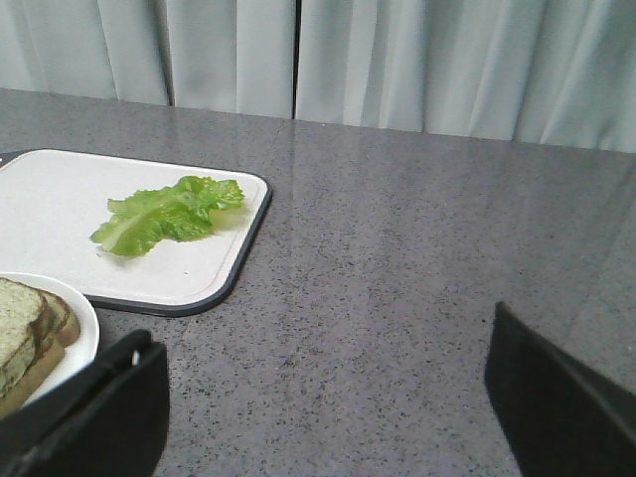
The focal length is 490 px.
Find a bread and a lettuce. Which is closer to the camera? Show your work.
Bread: at (38, 322), depth ~ 32.5 cm
Lettuce: at (175, 213), depth ~ 48.1 cm
Comparison: 32.5 < 48.1
Closer to the camera: bread
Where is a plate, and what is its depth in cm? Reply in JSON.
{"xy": [80, 353], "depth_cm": 33.7}
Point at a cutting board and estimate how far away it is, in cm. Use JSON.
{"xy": [56, 193], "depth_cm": 52.8}
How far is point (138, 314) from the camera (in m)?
0.391
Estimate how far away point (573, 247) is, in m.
0.511
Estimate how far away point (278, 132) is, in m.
0.725
